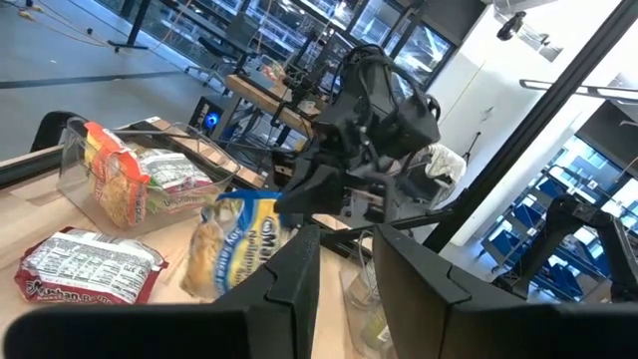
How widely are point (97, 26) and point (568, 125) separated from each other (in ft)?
18.635

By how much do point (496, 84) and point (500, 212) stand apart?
1718mm

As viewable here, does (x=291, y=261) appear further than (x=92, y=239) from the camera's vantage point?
No

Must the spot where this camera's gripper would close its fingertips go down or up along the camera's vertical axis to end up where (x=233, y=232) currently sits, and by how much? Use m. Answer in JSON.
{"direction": "down", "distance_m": 0.029}

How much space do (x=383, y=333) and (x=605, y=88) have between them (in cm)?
382.9

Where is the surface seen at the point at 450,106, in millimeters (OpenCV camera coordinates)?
(1752, -1039, 4366)

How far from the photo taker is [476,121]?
4.368 meters

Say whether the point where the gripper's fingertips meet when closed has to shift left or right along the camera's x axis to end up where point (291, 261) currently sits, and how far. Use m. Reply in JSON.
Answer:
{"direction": "left", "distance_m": 0.017}

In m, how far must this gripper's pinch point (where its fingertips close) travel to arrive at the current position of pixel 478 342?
0.062

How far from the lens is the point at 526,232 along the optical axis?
4.142 m

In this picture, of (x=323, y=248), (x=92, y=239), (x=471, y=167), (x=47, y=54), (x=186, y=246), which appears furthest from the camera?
(x=471, y=167)

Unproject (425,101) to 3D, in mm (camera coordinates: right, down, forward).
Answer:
(137, -107, 423)

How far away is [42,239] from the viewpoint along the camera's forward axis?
0.394 meters

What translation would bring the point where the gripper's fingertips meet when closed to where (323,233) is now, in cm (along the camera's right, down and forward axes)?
(-0.4, 10.4, 67.1)

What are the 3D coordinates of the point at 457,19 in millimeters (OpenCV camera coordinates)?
(1738, -2086, 4090)

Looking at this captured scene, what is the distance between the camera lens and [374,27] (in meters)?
3.810

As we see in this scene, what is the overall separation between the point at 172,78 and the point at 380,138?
4.107m

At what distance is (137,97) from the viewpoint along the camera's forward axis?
2.888 metres

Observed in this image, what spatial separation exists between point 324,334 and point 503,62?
464.0cm

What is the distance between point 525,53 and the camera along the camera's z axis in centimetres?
403.2

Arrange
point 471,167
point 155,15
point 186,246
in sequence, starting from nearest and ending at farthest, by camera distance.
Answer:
point 186,246, point 155,15, point 471,167

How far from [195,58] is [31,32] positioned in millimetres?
1564

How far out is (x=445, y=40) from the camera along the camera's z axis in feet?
13.663

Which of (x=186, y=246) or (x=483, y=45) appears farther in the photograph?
(x=483, y=45)

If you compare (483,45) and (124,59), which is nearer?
(124,59)

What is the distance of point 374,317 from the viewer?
0.573 meters

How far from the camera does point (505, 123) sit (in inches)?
169.48
